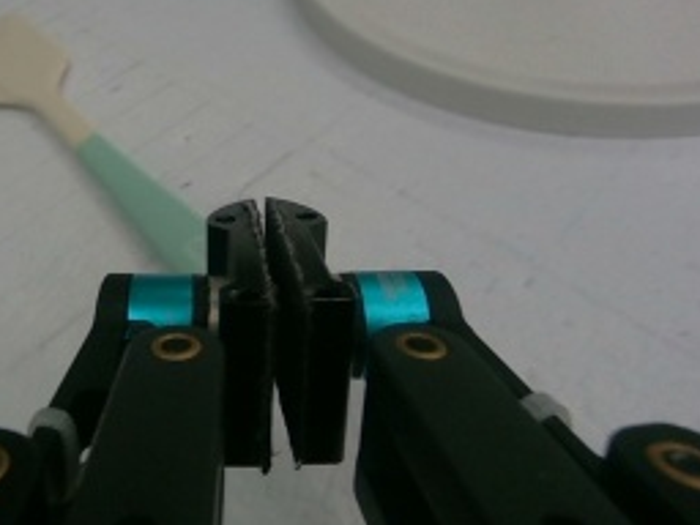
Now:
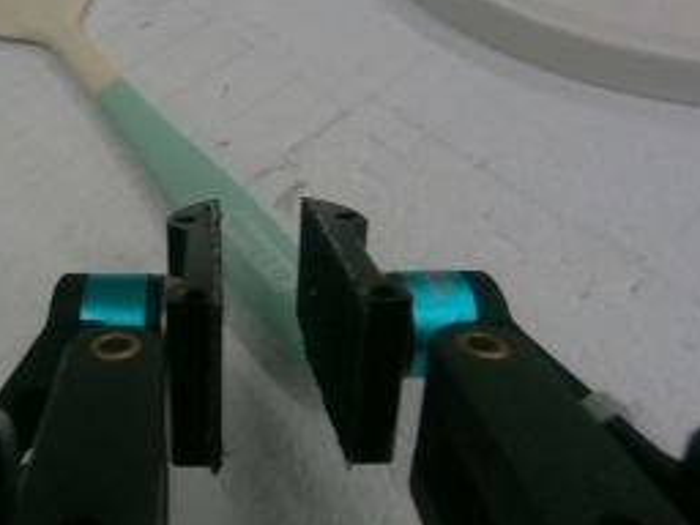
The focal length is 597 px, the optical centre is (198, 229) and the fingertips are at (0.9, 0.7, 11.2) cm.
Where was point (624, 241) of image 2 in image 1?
[518, 246]
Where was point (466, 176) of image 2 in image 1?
[390, 200]
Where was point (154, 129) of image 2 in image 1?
[127, 176]
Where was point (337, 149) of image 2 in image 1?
[284, 184]
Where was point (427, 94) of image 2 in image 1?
[357, 135]
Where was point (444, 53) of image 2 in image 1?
[370, 102]
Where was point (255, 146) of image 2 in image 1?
[214, 185]
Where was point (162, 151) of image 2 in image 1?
[135, 193]
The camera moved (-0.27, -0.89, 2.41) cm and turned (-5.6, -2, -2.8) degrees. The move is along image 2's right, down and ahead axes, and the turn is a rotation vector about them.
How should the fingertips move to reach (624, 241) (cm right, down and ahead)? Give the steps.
In image 1: (518, 246)
Lens distortion: small
With the camera's turn undone = (518, 246) rotated by (5.6, 2, 2.8) degrees = (546, 204)
Parallax in x = 546 - 624 = -78 px
Pixels from centre = 546 - 198 = 348 px
Depth = (focal length * move right - pixels from centre * move ahead) / parallax = (597 * (-0.27) - 348 * 2.41) / (-78) = (-161.19 - 838.68) / (-78) = -999.87 / (-78) = 12.8 cm
Right of the camera = (x - centre x) * depth / focal length = (624 - 198) * 12.8 / 597 = 9.1 cm
Down from the camera = (y - centre y) * depth / focal length = (241 - 229) * 12.8 / 597 = 0.3 cm
From the fingertips = (right, down, depth) - fingertips = (9.1, 0.3, 12.8) - (0.9, 0.7, 11.2) = (8.2, -0.4, 1.6) cm
Would the fingertips close on that exact spot? no
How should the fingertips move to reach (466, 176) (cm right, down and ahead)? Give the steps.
In image 1: (390, 200)
Lens distortion: small
With the camera's turn undone = (390, 200) rotated by (5.6, 2, 2.8) degrees = (418, 151)
Parallax in x = 418 - 466 = -48 px
Pixels from centre = 418 - 198 = 220 px
Depth = (focal length * move right - pixels from centre * move ahead) / parallax = (597 * (-0.27) - 220 * 2.41) / (-48) = (-161.19 - 530.2) / (-48) = -691.39 / (-48) = 14.4 cm
Right of the camera = (x - centre x) * depth / focal length = (466 - 198) * 14.4 / 597 = 6.5 cm
Down from the camera = (y - centre y) * depth / focal length = (176 - 229) * 14.4 / 597 = -1.3 cm
From the fingertips = (right, down, depth) - fingertips = (6.5, -1.3, 14.4) - (0.9, 0.7, 11.2) = (5.6, -2.0, 3.2) cm
Would the fingertips close on that exact spot? no
